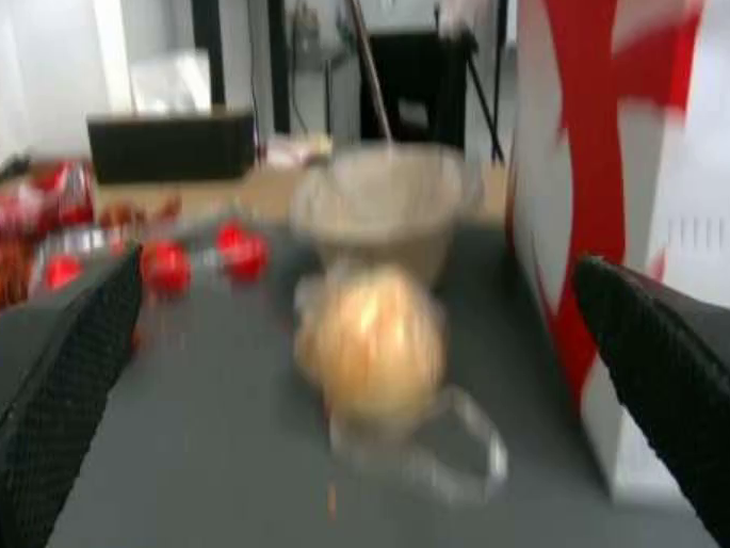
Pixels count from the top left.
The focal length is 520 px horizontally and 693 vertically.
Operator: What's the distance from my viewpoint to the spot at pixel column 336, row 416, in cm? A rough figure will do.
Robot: 28cm.
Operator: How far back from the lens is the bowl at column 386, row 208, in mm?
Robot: 451mm.
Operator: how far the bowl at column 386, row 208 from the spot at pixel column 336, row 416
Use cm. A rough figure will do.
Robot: 20cm.
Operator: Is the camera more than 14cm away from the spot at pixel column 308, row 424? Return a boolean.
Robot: True
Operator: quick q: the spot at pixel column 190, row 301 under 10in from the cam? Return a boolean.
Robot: False
